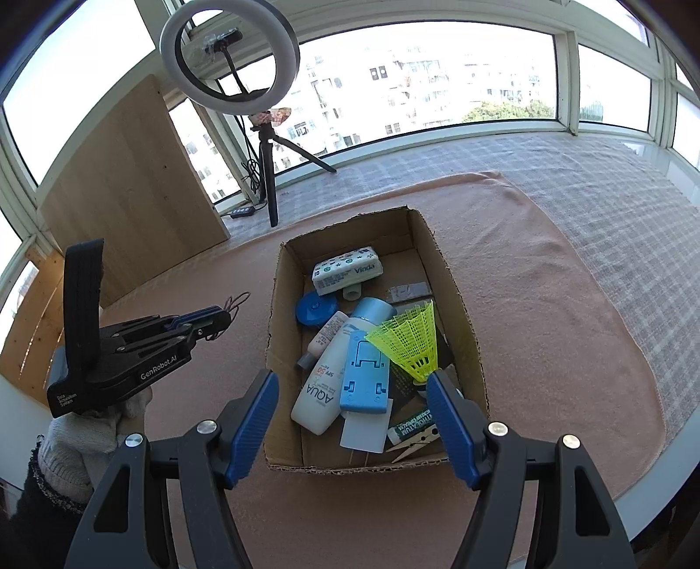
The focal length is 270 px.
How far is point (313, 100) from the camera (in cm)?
45.7
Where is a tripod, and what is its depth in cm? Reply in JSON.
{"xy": [266, 133], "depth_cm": 39.9}
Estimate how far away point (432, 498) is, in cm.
17.3
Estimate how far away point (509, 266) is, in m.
0.280
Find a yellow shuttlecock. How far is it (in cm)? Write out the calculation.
Location: (407, 338)
Opposite edges: (393, 361), (433, 313)
Span in pixels = √((433 - 393)² + (361 - 313)²) = 62 px
Actual span ≈ 4.8 cm
Distance from the camera = focal length · actual span / span in pixels = 270 · 4.8 / 62 = 20.9 cm
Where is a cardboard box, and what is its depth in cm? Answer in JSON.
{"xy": [399, 233], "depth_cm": 32.0}
